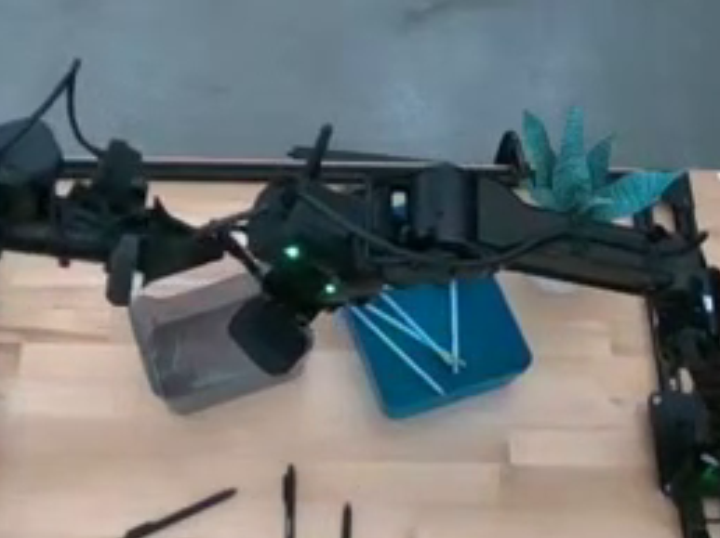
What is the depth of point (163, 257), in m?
0.806
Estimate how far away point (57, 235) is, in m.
0.783
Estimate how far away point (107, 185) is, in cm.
77.1
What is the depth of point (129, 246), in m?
0.726
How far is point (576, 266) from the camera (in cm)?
64.1
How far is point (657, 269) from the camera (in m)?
0.647
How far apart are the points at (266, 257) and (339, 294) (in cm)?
6.6
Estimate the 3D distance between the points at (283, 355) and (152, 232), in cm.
16.0
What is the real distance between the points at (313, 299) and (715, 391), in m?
0.398
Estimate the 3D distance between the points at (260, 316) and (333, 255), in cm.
10.8
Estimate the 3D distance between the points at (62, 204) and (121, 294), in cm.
11.0
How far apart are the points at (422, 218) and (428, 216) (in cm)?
0.4
